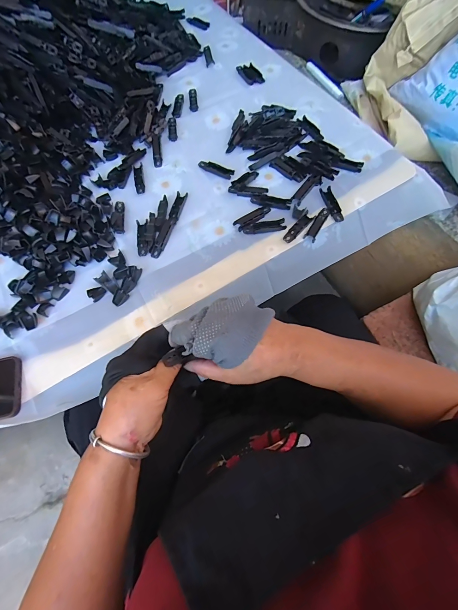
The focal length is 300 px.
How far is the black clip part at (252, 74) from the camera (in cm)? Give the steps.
Edges: (243, 65), (260, 84)
Physical size ≈ 5.4 cm
Apparent size = sqrt((260 - 243)^2 + (84 - 65)^2) = 25 px
Depth = focal length * physical size / apparent size = 300 * 5.4 / 25 = 64.8 cm
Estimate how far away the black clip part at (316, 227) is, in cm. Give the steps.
Edges: (326, 208), (309, 238)
Physical size ≈ 5.5 cm
Apparent size = sqrt((326 - 309)^2 + (238 - 208)^2) = 34 px
Depth = focal length * physical size / apparent size = 300 * 5.5 / 34 = 48.5 cm
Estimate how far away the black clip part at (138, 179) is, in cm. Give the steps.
Edges: (137, 166), (141, 194)
Physical size ≈ 4.8 cm
Apparent size = sqrt((141 - 137)^2 + (194 - 166)^2) = 28 px
Depth = focal length * physical size / apparent size = 300 * 4.8 / 28 = 51.4 cm
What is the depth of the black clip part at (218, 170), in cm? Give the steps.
Edges: (198, 162), (232, 175)
Physical size ≈ 6.3 cm
Apparent size = sqrt((232 - 198)^2 + (175 - 162)^2) = 36 px
Depth = focal length * physical size / apparent size = 300 * 6.3 / 36 = 52.5 cm
